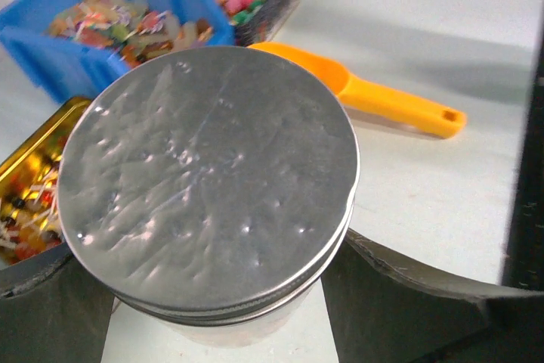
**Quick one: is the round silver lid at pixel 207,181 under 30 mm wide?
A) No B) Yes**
A)

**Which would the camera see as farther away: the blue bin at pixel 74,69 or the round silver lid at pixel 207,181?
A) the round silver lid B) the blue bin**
B)

